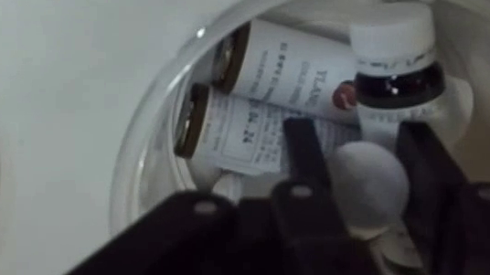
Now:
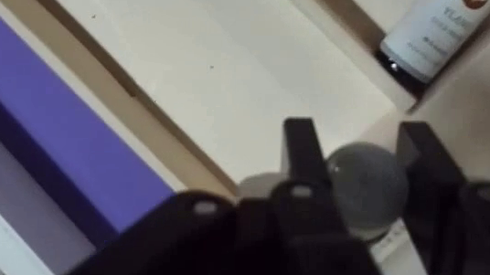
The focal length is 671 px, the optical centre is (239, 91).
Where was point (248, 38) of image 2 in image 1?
out of view
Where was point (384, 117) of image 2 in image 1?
out of view
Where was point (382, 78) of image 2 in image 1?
out of view
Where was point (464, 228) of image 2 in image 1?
on the gripper
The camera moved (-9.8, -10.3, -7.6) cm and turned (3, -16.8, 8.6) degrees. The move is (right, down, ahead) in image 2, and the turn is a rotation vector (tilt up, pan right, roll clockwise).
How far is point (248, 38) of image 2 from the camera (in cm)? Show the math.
In image 1: out of view, so can't triangulate
Depth by eye ~ 28.3 cm
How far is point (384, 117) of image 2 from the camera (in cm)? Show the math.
In image 1: out of view, so can't triangulate
Depth by eye ~ 27.3 cm
